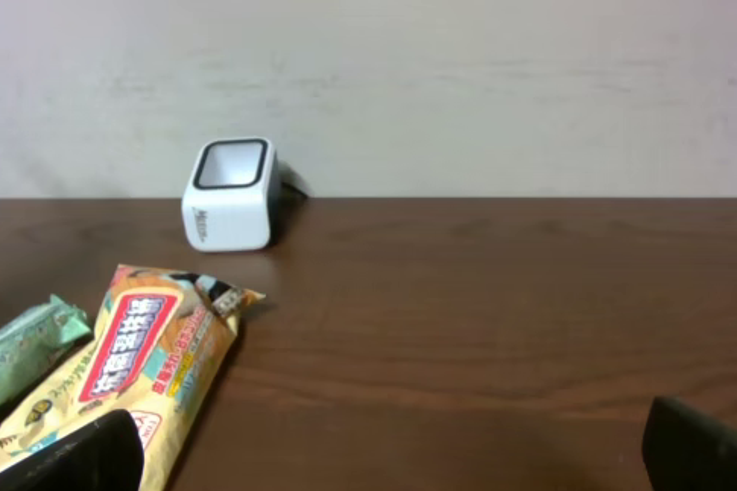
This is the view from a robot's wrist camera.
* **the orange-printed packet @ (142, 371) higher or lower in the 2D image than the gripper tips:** Higher
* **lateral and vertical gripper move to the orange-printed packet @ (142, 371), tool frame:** Left: 149 millimetres and down: 110 millimetres
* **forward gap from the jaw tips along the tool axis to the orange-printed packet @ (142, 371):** 176 millimetres
